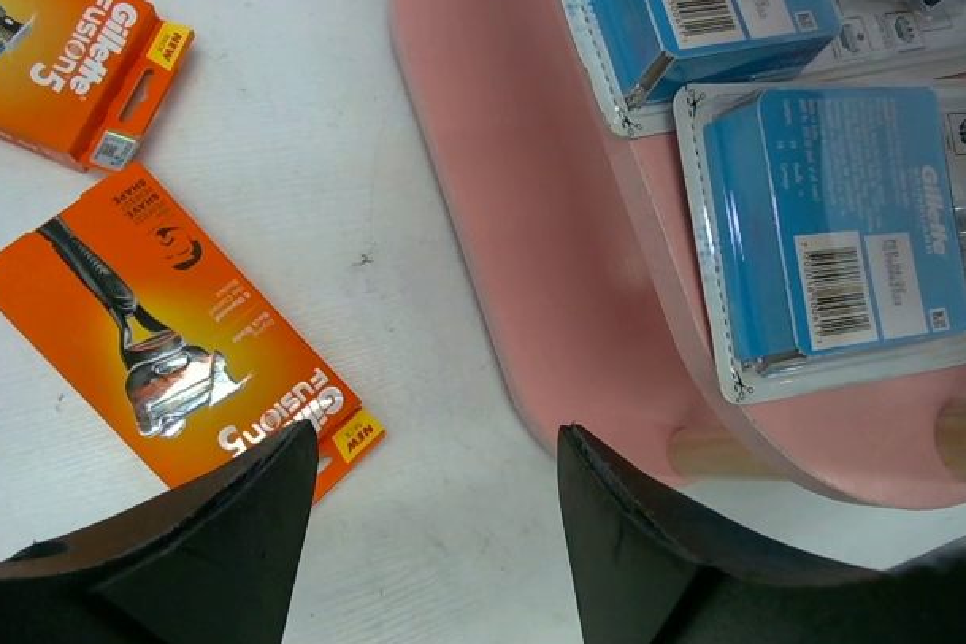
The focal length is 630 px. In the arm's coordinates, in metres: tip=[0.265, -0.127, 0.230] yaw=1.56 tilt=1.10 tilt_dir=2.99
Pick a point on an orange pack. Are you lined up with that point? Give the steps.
Orange pack: at (119, 287)
Spot straight below the gripper: (361, 460)
Error right in the image ≈ -0.127 m
Error up in the image ≈ 0.085 m
Image right, in the arm's axes = (cos(yaw), sin(yaw)) = (cos(1.56), sin(1.56)) = (0.011, 1.000)
Image up, in the arm's axes = (-sin(yaw), cos(yaw)) = (-1.000, 0.011)
Move = error right · image right + error up · image up = -0.127 · (0.011, 1.000) + 0.085 · (-1.000, 0.011) = (-0.086, -0.126) m
Goal = tip + move = (0.265, -0.127) + (-0.086, -0.126) = (0.179, -0.253) m
Length of the move = √((-0.086)² + (-0.126)²) = 0.153 m
Lined up (within 0.02 m)? 0.153 ≥ 0.02, so no
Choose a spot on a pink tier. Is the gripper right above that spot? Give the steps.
Pink tier: at (570, 216)
Spot straight below the gripper: (361, 460)
Error right in the image ≈ 0.119 m
Error up in the image ≈ 0.150 m
Image right, in the arm's axes = (cos(yaw), sin(yaw)) = (cos(1.56), sin(1.56)) = (0.011, 1.000)
Image up, in the arm's axes = (-sin(yaw), cos(yaw)) = (-1.000, 0.011)
Move = error right · image right + error up · image up = 0.119 · (0.011, 1.000) + 0.150 · (-1.000, 0.011) = (-0.149, 0.121) m
Goal = tip + move = (0.265, -0.127) + (-0.149, 0.121) = (0.116, -0.006) m
Length of the move = √((-0.149)² + 0.121²) = 0.192 m
Lined up (within 0.02 m)? 0.192 ≥ 0.02, so no
